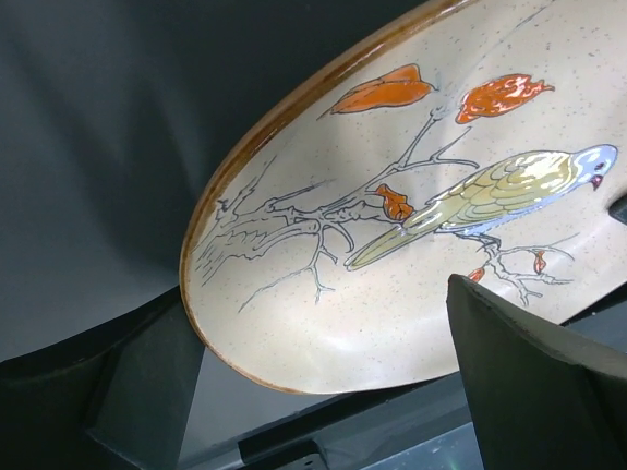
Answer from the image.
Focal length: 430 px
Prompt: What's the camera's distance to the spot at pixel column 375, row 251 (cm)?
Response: 15.2 centimeters

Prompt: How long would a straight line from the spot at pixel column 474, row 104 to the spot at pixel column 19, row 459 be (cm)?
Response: 12.1 centimeters

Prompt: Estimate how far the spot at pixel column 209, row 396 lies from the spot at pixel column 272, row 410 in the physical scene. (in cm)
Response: 5.0 centimeters

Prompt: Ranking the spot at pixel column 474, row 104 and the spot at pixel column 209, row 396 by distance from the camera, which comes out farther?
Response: the spot at pixel column 209, row 396

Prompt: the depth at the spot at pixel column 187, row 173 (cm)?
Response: 12.0 centimeters

